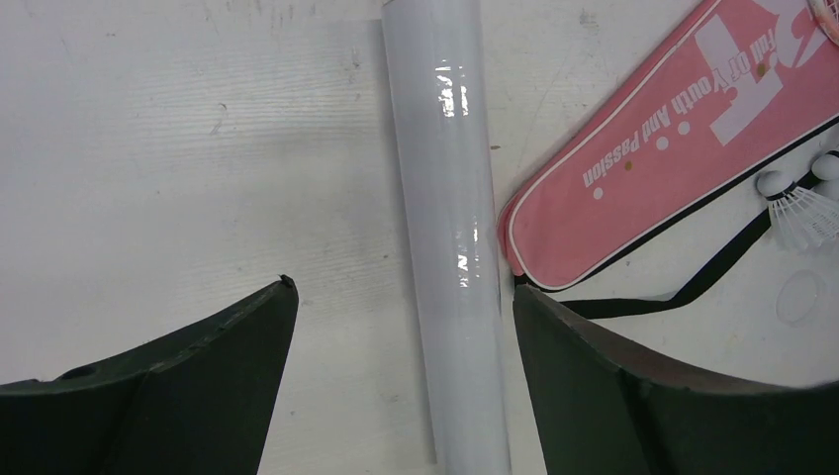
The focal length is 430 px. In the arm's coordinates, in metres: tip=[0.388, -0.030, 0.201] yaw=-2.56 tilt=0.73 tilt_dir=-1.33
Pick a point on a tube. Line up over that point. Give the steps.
Tube: at (440, 178)
Going straight down, the gripper lands at: (342, 214)
Offset right in the picture ≈ 0.070 m
Offset up in the picture ≈ 0.028 m
Picture right, in the arm's axes = (cos(yaw), sin(yaw)) = (cos(-2.56), sin(-2.56)) = (-0.836, -0.549)
Picture up, in the arm's axes = (-sin(yaw), cos(yaw)) = (0.549, -0.836)
Move = offset right × picture right + offset up × picture up = 0.070 × (-0.836, -0.549) + 0.028 × (0.549, -0.836) = (-0.043, -0.062) m
Goal = tip + move = (0.388, -0.030) + (-0.043, -0.062) = (0.345, -0.092) m
Length of the move = √((-0.043)² + (-0.062)²) = 0.075 m
Lined up before moving (within 0.02 m)? 0.075 ≥ 0.02, so no
